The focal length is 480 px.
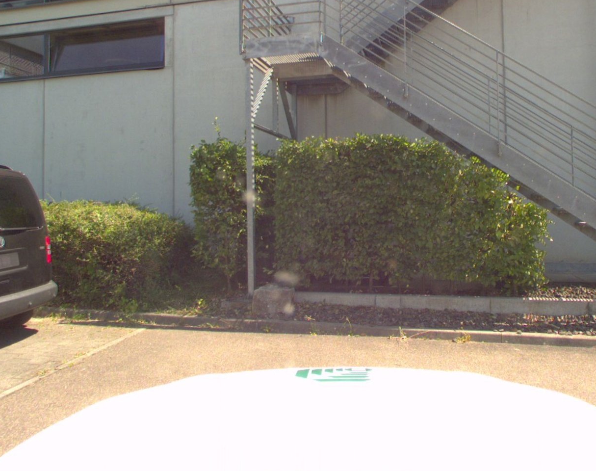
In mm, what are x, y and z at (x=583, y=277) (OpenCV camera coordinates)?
(3951, 571, 6421)

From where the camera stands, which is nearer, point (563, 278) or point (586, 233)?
point (586, 233)

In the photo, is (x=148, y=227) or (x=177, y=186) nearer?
(x=148, y=227)

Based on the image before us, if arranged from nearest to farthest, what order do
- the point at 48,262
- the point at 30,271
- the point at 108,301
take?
the point at 30,271, the point at 48,262, the point at 108,301

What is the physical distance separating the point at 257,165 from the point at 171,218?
7.98 feet

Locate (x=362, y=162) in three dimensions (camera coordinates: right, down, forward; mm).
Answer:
(778, -856, 5507)

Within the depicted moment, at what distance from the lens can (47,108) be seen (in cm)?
952

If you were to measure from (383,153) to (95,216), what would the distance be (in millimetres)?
3939

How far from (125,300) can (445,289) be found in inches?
157

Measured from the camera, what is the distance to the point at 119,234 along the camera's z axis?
6374 millimetres

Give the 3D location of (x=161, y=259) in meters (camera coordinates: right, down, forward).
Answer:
(-1.82, 0.30, 6.65)

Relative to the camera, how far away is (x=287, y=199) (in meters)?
5.82

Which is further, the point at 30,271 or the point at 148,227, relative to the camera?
the point at 148,227

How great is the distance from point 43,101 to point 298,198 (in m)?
6.65

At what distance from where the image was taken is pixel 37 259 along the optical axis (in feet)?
17.5

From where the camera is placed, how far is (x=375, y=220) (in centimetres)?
558

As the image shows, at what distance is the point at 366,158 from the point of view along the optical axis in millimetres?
5491

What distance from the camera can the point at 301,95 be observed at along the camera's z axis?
7.98 meters

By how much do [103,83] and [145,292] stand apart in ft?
16.2

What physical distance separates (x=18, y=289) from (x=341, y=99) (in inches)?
208

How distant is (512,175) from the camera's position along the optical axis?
514 centimetres

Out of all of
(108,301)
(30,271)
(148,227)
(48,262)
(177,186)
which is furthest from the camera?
(177,186)

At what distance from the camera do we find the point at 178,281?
699cm
